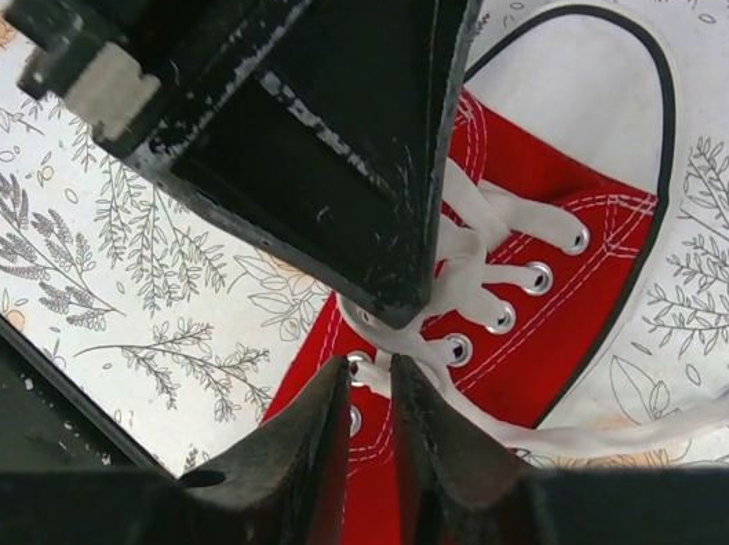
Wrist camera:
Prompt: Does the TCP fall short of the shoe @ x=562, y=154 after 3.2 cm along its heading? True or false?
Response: true

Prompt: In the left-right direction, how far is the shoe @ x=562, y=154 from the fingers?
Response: right: 5.6 cm

